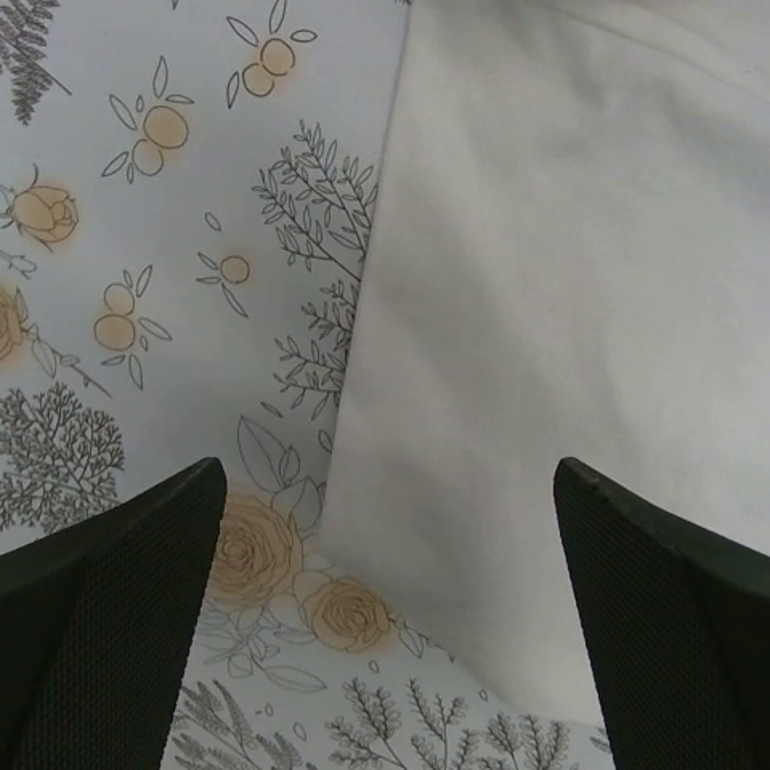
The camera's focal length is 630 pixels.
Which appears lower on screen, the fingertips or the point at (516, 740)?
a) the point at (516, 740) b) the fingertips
a)

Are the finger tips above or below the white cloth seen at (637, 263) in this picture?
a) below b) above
a)

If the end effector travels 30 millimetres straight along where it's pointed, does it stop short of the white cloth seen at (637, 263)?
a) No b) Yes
b)

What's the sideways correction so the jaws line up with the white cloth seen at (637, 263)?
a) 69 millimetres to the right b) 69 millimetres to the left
a)

